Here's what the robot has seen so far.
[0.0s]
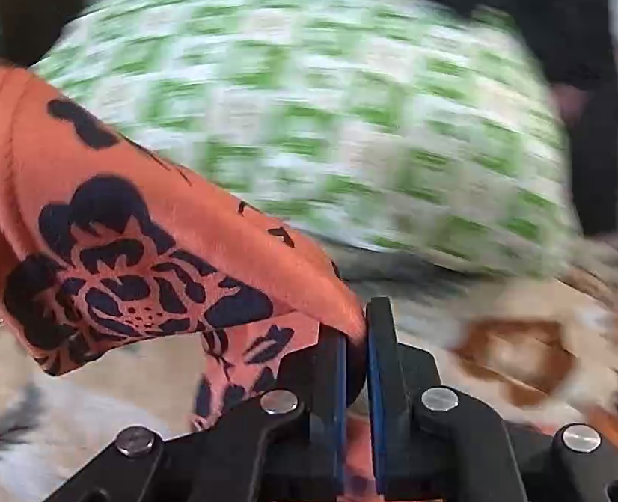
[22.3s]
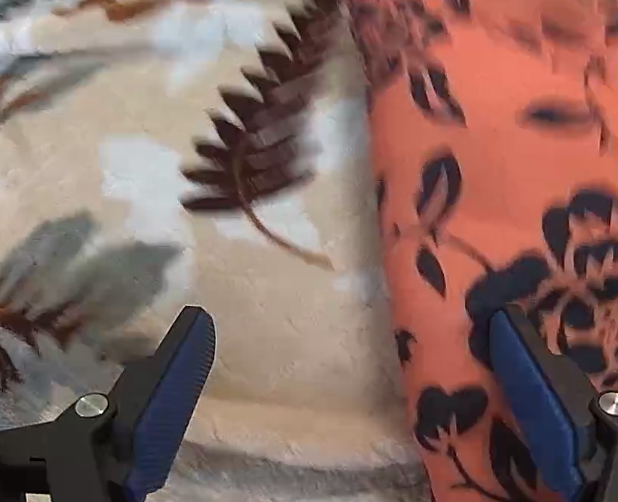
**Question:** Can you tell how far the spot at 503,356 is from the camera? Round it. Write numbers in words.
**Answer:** ten centimetres

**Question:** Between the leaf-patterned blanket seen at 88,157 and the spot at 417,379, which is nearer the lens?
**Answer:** the spot at 417,379

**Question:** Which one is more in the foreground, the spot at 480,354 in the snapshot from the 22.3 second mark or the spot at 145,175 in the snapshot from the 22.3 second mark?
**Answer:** the spot at 480,354 in the snapshot from the 22.3 second mark

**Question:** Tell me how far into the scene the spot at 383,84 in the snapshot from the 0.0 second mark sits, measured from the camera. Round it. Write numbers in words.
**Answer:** thirty-five centimetres

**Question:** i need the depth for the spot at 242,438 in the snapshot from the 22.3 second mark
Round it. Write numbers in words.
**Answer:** fourteen centimetres

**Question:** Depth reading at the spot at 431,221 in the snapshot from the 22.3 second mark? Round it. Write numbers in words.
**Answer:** fourteen centimetres

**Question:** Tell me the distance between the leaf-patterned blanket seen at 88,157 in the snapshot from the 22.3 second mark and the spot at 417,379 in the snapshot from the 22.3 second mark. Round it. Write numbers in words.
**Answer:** nineteen centimetres

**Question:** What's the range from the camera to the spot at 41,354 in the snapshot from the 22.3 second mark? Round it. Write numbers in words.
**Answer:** sixteen centimetres

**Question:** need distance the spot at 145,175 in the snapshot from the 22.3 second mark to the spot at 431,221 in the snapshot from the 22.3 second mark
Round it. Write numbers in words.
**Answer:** fourteen centimetres

